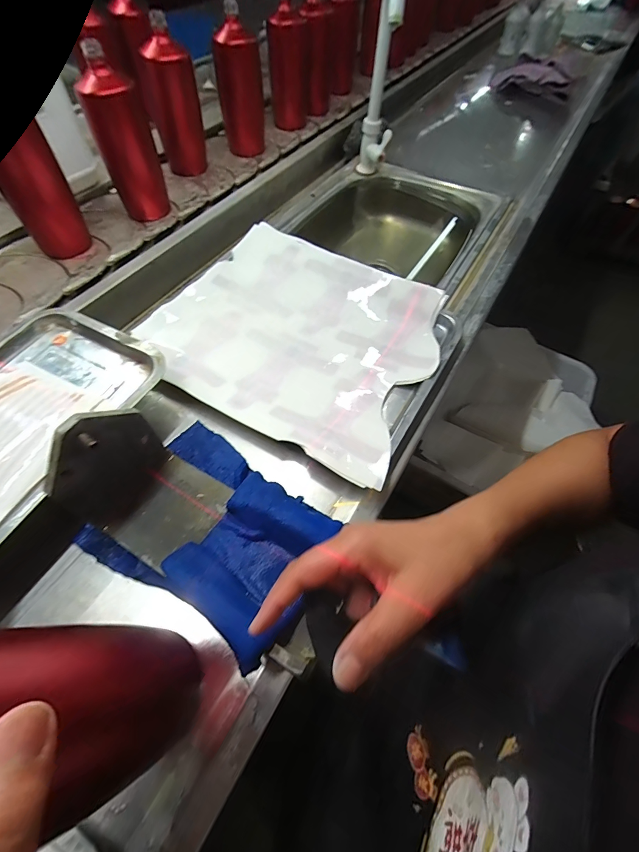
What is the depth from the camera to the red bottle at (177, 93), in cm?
65.5
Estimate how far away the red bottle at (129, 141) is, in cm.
57.3
